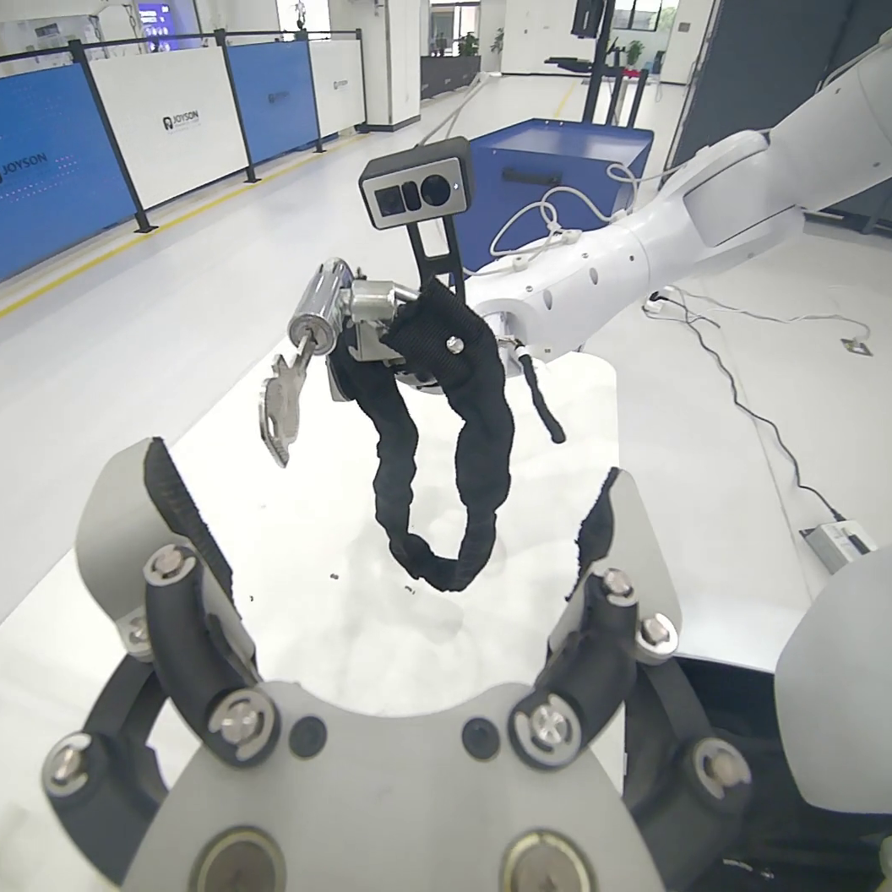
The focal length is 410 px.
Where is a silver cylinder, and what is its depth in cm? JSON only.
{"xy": [319, 311], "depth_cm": 14.7}
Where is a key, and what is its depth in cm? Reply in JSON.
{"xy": [278, 407], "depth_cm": 12.3}
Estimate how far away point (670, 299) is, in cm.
211.0
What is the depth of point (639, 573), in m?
0.089
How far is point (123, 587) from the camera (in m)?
0.083
